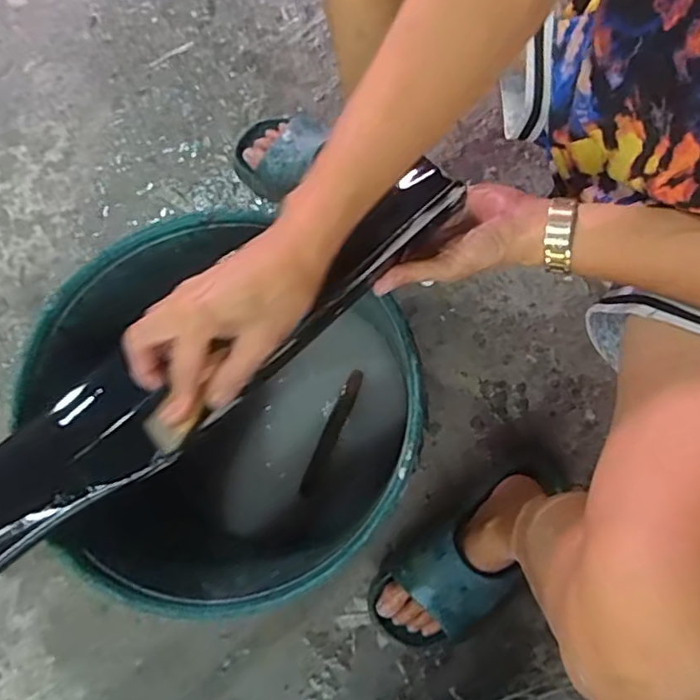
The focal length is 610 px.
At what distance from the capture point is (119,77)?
35.69 inches

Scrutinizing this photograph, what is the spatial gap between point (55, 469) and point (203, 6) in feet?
2.359

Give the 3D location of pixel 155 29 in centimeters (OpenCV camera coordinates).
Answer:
(-28.0, -47.3, 90.5)

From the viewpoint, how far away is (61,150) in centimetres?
89.6

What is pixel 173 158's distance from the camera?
2.856 ft

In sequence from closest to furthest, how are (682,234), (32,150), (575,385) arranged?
(682,234) → (575,385) → (32,150)

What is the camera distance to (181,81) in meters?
0.886

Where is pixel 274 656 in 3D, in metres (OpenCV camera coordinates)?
(-0.081, 0.356, 0.771)

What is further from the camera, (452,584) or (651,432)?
(452,584)

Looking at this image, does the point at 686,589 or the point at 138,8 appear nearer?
the point at 686,589

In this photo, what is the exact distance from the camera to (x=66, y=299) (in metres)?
0.519

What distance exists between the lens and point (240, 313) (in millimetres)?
382

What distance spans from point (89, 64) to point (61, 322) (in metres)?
0.571

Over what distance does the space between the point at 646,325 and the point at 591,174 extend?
14.4cm

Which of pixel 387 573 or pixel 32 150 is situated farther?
pixel 32 150

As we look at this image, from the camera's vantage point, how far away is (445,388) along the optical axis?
0.783 m

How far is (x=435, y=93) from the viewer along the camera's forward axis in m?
0.353

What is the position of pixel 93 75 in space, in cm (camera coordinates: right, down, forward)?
(-36.6, -40.1, 91.2)

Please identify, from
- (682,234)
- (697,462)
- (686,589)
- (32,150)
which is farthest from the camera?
(32,150)

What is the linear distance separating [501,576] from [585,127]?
0.478 meters

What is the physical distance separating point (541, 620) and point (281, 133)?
0.691m

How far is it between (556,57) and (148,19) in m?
0.691

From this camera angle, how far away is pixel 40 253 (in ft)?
2.877
